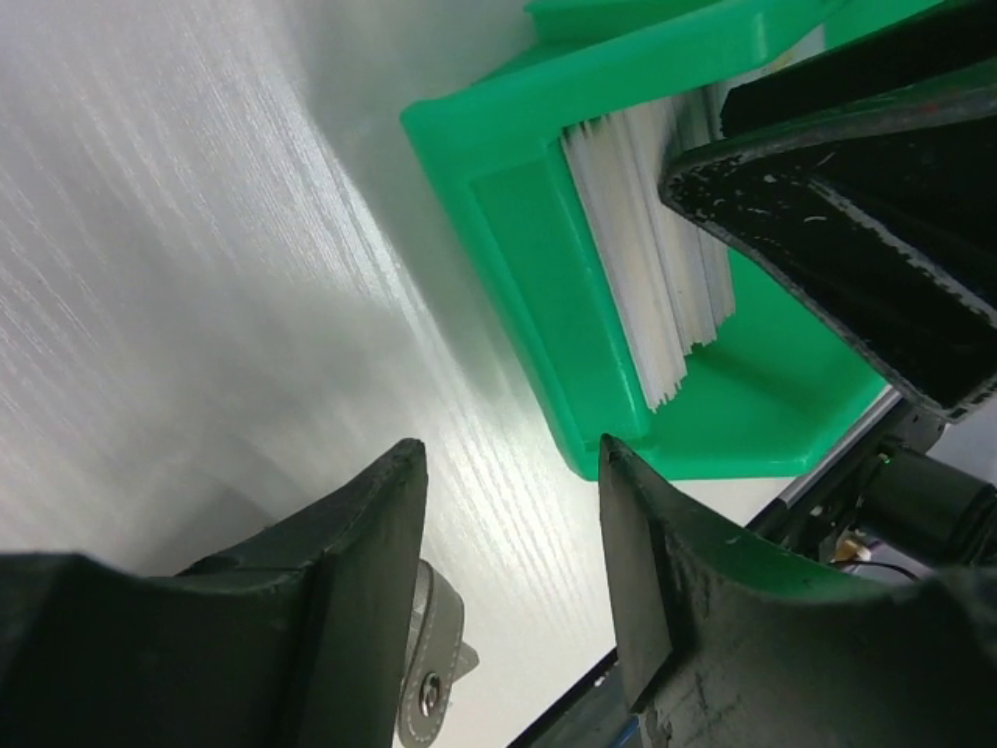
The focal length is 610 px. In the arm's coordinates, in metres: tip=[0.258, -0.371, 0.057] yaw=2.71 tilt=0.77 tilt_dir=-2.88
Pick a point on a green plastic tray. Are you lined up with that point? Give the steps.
Green plastic tray: pixel (773, 393)
Going straight down, the gripper lands at: (428, 395)
Gap right in the picture ≈ 0.081 m
Gap up in the picture ≈ 0.000 m
Picture right, in the arm's axes = (cos(yaw), sin(yaw)) = (cos(2.71), sin(2.71)) = (-0.908, 0.418)
Picture up, in the arm's axes = (-sin(yaw), cos(yaw)) = (-0.418, -0.908)
Move = gap right × picture right + gap up × picture up = 0.081 × (-0.908, 0.418) + 0.000 × (-0.418, -0.908) = (-0.074, 0.034) m
Goal = tip + move = (0.258, -0.371) + (-0.074, 0.034) = (0.184, -0.337) m
Length of the move = √((-0.074)² + 0.034²) = 0.081 m
Lined up (within 0.02 m)? 0.081 ≥ 0.02, so no
